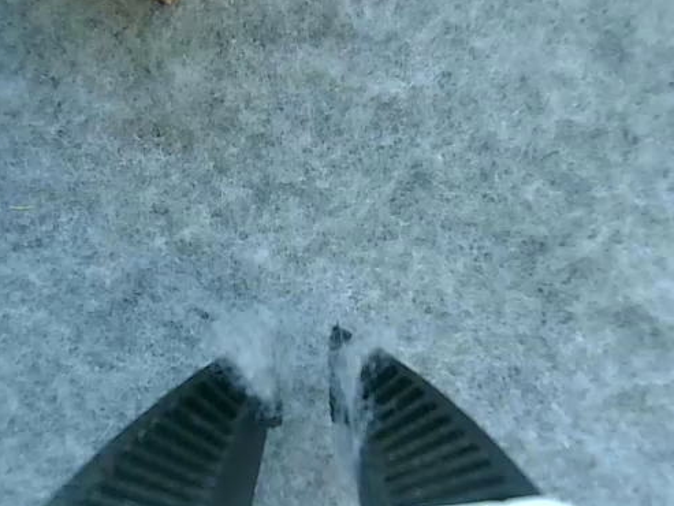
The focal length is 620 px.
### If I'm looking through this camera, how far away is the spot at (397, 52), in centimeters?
13.5 cm.

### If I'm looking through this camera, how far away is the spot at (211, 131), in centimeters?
13.6 cm.

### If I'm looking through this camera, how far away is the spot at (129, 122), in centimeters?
13.6 cm.

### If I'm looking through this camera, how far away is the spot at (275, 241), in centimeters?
13.5 cm.

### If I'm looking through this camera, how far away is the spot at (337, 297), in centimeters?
13.4 cm.

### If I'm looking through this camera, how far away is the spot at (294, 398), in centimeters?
13.4 cm.

